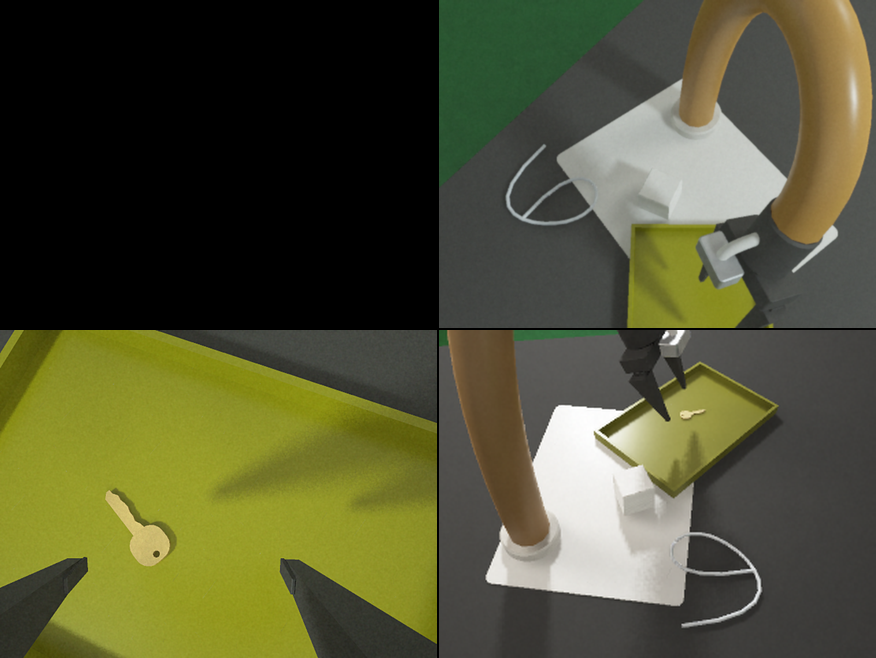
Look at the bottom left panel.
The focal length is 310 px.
estimated depth of the tray at [210, 489] (centimeters) = 19
estimated depth of the key at [141, 534] (centimeters) = 18
estimated depth of the spot at pixel [9, 524] (centimeters) = 19
estimated depth of the spot at pixel [239, 413] (centimeters) = 20
estimated depth of the spot at pixel [199, 607] (centimeters) = 17
estimated depth of the spot at pixel [146, 389] (centimeters) = 20
